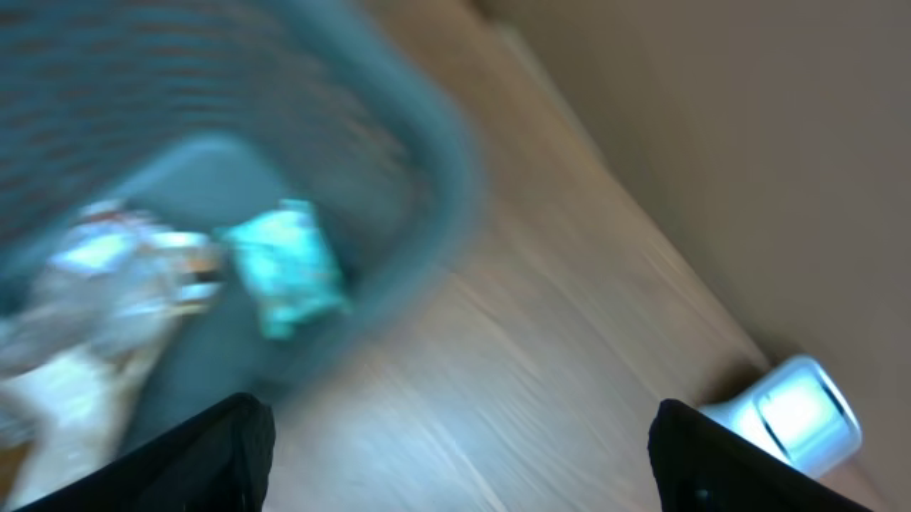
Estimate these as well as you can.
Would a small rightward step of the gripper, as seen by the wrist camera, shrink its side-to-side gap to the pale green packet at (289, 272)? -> No
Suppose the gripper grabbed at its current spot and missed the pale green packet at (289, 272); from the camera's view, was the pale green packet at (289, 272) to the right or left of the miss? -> Left
